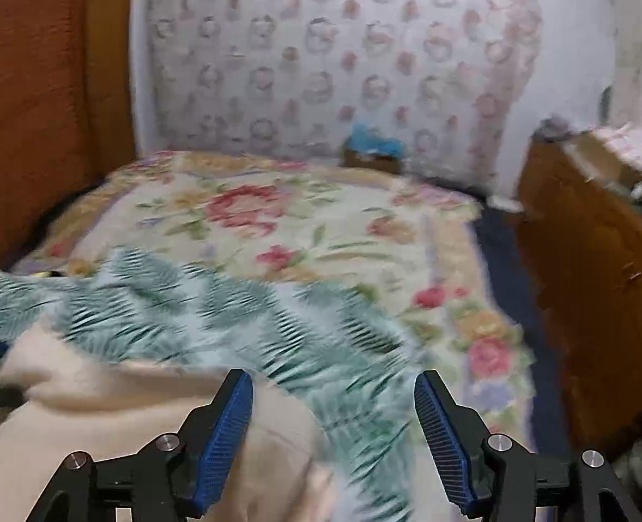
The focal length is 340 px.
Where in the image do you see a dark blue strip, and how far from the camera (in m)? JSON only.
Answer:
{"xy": [498, 269], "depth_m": 0.815}

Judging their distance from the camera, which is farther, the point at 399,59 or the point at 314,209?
the point at 399,59

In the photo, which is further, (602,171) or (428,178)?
(428,178)

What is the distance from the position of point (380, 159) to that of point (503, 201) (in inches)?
31.17

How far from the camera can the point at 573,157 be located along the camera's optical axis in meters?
1.15

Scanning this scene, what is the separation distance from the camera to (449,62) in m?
1.40

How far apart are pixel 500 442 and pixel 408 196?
1.08 m

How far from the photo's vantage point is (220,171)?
111.1cm

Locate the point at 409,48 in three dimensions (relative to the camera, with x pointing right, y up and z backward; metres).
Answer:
(0.424, 1.086, -1.422)

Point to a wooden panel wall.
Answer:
[9,100]

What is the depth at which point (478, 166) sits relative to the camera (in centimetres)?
167.5

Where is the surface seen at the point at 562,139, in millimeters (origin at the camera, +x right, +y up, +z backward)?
(1151, 624, -1256)

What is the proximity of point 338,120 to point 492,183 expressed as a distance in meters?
0.93

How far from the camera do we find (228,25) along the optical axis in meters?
1.46

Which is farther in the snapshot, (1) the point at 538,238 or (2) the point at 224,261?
(1) the point at 538,238

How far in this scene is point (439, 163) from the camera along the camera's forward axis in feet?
5.65

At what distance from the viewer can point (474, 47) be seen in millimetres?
1318

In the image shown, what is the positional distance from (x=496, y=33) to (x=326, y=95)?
96.9 cm

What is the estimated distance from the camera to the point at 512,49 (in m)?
1.26
